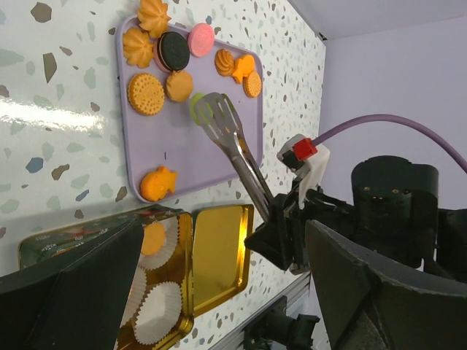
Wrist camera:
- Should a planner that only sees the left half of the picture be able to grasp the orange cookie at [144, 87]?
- yes
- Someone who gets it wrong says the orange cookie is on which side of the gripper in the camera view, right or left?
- right
